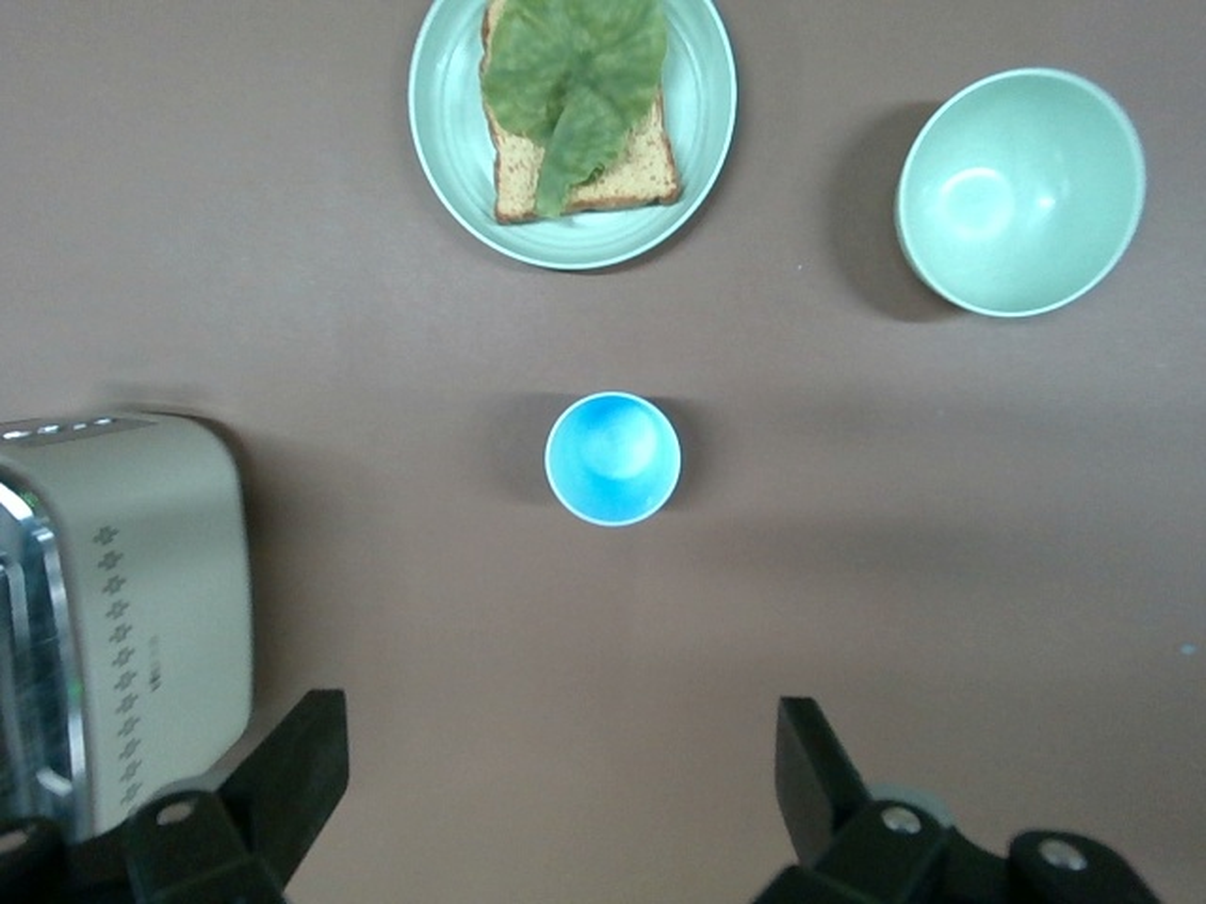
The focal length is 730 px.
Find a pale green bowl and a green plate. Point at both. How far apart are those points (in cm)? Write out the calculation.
Pale green bowl: at (1020, 196), depth ≈ 44.9 cm
Green plate: at (449, 130), depth ≈ 45.7 cm
Gap in the image plane ≈ 35.8 cm
Depth gap = 45.7 - 44.9 = 0.8 cm
Total distance = √(gap in the image plane² + depth gap²) = √(35.8² + 0.8²) = 35.8 cm
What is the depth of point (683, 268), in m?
0.476
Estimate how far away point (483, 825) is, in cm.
55.0
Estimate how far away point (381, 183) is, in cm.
47.5
